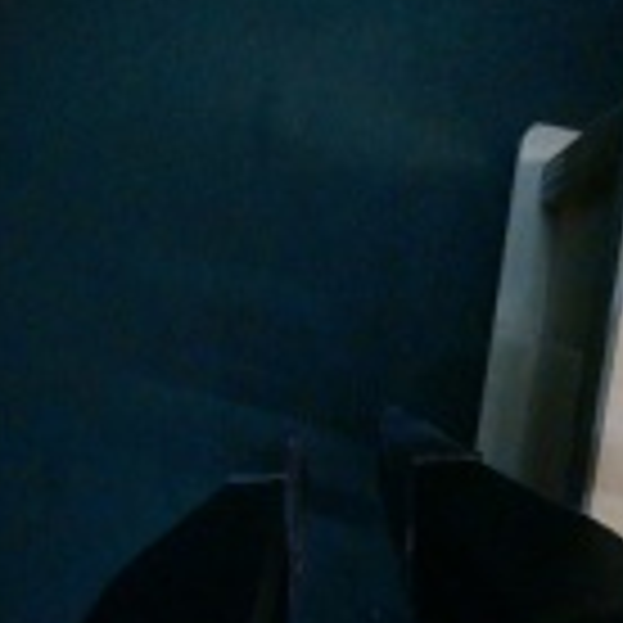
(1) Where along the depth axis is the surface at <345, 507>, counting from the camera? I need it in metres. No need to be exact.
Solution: 0.23 m from the camera.
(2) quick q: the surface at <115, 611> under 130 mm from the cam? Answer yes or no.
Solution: Yes
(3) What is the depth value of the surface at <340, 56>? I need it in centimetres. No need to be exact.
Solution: Its depth is about 23 cm.
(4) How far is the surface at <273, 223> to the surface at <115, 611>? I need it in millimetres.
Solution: 162 mm or so.
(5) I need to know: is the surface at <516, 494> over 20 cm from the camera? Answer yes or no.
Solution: No
